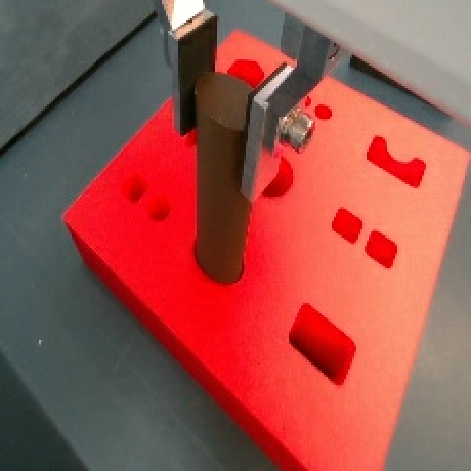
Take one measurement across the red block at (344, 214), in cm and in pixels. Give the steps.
Actual span ≈ 23.9 cm
Edges: (189, 370), (428, 131)
Span in pixels = √((428 - 189)² + (370 - 131)²) = 338 px
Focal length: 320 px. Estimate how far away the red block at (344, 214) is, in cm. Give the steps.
Depth = focal length · actual span / span in pixels = 320 · 23.9 / 338 = 22.6 cm
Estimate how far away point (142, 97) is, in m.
0.369
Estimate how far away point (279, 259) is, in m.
0.215
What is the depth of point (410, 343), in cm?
18.8
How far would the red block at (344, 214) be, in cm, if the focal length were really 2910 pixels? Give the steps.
Depth = focal length · actual span / span in pixels = 2910 · 23.9 / 338 = 205.8 cm
